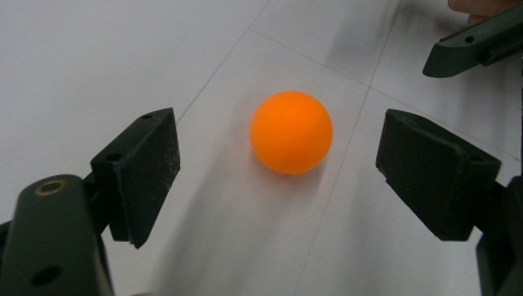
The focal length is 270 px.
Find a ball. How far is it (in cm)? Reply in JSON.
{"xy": [291, 132], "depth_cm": 11.5}
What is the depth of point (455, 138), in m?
0.08
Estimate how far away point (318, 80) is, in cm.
17.7
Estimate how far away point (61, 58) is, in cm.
15.3
